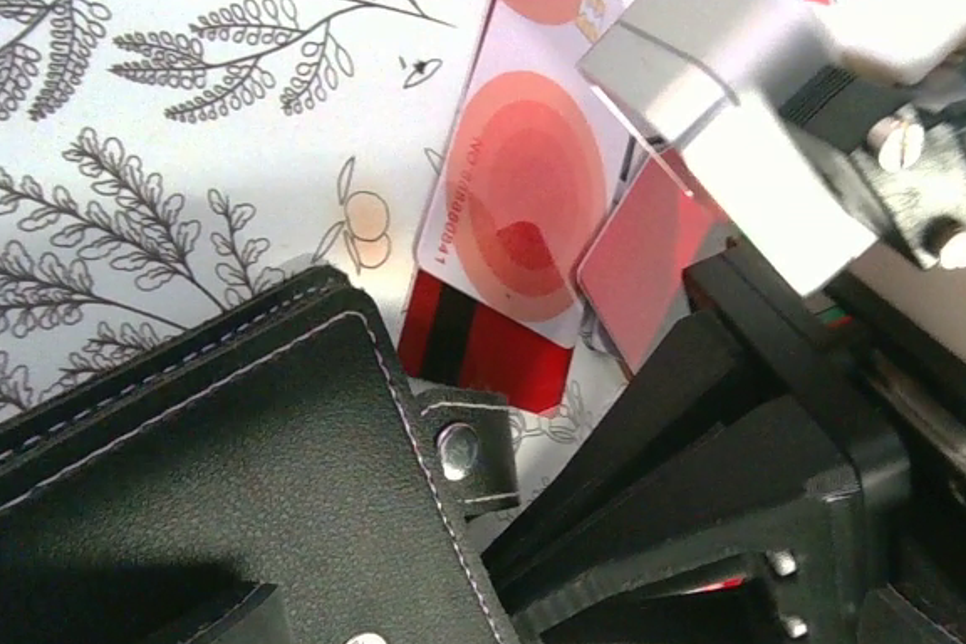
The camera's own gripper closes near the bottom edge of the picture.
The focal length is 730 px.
Question: If I'm looking through this camera, how far away is the black card holder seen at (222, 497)?
Answer: Depth: 0.092 m.

Question: Compute the lateral displacement of the black card holder from the center of the fingertips.
Answer: Close to 0.045 m left.

Question: up or down, tool frame, gripper line to the black card holder, how far
Answer: Nudge it 0.017 m up.

